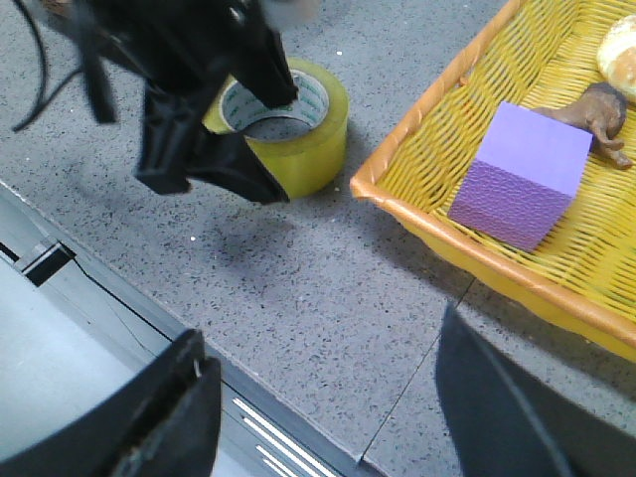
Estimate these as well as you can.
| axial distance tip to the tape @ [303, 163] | 24 cm |
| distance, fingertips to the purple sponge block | 22 cm |
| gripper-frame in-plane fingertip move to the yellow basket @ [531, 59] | Right: 18 cm, up: 6 cm |
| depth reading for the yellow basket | 43 cm |
